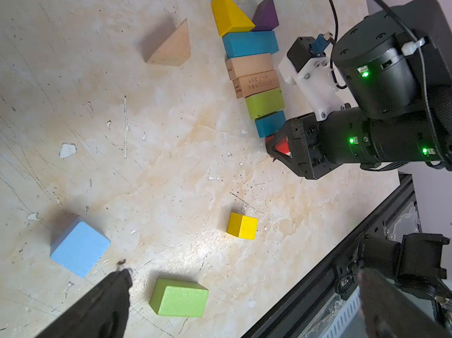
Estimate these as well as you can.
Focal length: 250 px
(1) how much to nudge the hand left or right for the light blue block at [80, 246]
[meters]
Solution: left 0.124
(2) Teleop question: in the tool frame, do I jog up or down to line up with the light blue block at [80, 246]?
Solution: down
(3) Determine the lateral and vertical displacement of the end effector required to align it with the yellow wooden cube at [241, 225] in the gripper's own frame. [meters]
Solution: right 0.002 / down 0.121
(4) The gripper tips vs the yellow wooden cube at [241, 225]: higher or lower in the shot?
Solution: lower
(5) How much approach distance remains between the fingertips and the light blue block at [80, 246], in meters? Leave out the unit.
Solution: 0.075
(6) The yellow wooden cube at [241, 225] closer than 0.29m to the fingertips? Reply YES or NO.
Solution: YES
